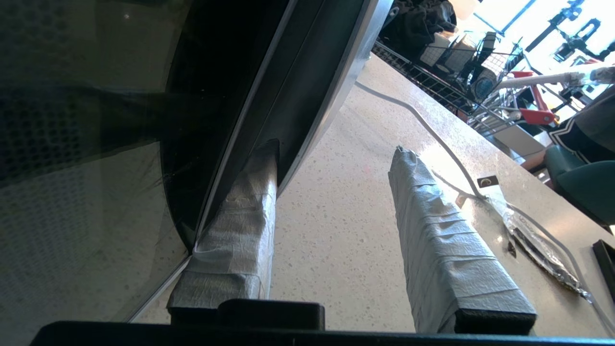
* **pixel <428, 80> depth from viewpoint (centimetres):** 106.8
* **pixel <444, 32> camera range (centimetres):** 104.2
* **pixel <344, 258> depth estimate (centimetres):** 31.0
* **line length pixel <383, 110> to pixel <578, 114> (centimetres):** 232.7
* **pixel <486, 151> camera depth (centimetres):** 60.9
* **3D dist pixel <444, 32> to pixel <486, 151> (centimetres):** 62.3
